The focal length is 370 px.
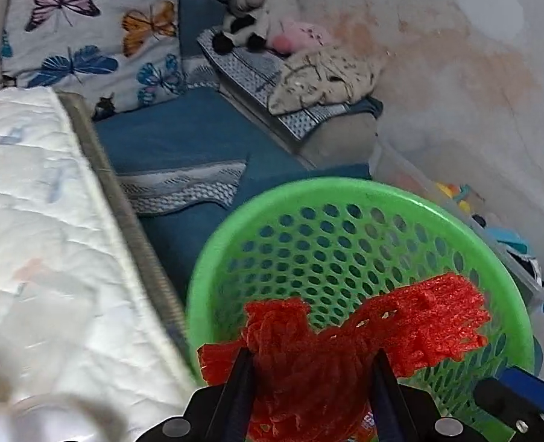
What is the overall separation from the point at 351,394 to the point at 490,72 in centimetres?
87.6

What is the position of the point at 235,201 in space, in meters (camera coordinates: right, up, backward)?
(-0.080, 0.044, -0.811)

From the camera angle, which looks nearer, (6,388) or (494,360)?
(6,388)

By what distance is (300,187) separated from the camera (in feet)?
1.06

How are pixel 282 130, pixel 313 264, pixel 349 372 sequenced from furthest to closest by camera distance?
pixel 282 130 → pixel 313 264 → pixel 349 372

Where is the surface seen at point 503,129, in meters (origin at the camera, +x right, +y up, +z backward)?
(0.526, 0.229, -0.725)

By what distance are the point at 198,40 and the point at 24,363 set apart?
4.123 feet

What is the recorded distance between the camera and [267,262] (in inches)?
13.53

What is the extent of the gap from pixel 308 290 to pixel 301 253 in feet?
0.21

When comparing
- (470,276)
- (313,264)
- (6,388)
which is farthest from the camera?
(313,264)

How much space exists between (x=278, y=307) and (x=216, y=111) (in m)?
1.10

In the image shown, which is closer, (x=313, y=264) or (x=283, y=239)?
(x=283, y=239)

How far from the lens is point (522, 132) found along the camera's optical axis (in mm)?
686

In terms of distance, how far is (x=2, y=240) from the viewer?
0.25 metres

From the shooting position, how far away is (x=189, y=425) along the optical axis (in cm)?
7.3

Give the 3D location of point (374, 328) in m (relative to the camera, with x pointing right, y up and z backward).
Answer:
(0.037, -0.039, -0.126)

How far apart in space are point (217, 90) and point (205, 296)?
1161 millimetres

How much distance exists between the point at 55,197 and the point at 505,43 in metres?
0.90

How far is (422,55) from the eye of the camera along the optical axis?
853 millimetres

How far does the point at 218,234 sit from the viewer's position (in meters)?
0.28

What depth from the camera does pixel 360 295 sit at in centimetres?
41.8

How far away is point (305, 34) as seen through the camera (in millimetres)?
1028

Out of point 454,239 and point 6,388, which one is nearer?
point 6,388
